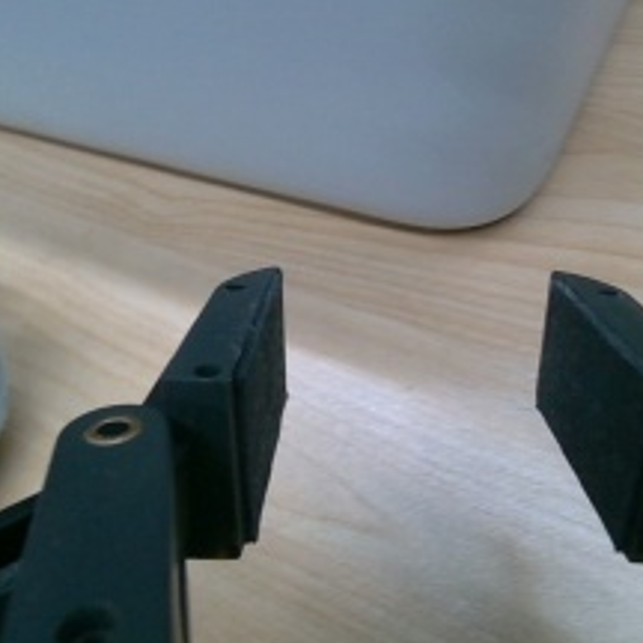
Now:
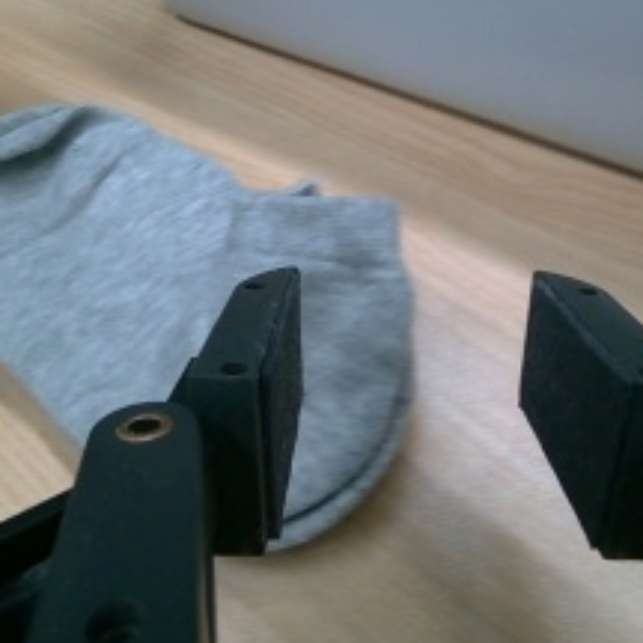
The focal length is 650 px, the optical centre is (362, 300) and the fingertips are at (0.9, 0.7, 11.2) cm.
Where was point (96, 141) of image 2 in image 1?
out of view
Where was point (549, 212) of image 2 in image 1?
[186, 237]
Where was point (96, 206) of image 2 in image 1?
out of view
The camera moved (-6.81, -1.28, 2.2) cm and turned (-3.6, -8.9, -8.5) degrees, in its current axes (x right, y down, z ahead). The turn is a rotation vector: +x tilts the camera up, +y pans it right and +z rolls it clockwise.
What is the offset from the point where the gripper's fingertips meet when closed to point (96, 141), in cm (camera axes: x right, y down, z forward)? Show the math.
In image 1: out of view, so can't triangulate
Estimated depth ≈ 19.7 cm
Right of the camera = (x - centre x) * depth / focal length = (96 - 362) * 19.7 / 650 = -8.1 cm
Down from the camera = (y - centre y) * depth / focal length = (141 - 300) * 19.7 / 650 = -4.8 cm
Offset = (right, down, depth) - fingertips = (-8.1, -4.8, 19.7) - (0.9, 0.7, 11.2) = (-9.0, -5.5, 8.5) cm
Between the fingers? no
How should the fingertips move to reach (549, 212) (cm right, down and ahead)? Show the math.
In image 1: (186, 237)
Lens distortion: small
With the camera's turn undone = (186, 237) rotated by (3.6, 8.9, 8.5) degrees = (303, 180)
Shift in x = 303 - 549 = -246 px
Pixels from centre = 303 - 362 = -59 px
Depth = (focal length * move right - pixels from centre * move ahead) / shift = (650 * (-6.81) - (-59) * 2.2) / (-246) = (-4426.5 - (-129.8)) / (-246) = -4296.7 / (-246) = 17.5 cm
Right of the camera = (x - centre x) * depth / focal length = (549 - 362) * 17.5 / 650 = 5.0 cm
Down from the camera = (y - centre y) * depth / focal length = (212 - 300) * 17.5 / 650 = -2.4 cm
Offset = (right, down, depth) - fingertips = (5.0, -2.4, 17.5) - (0.9, 0.7, 11.2) = (4.1, -3.1, 6.3) cm
Between the fingers? no
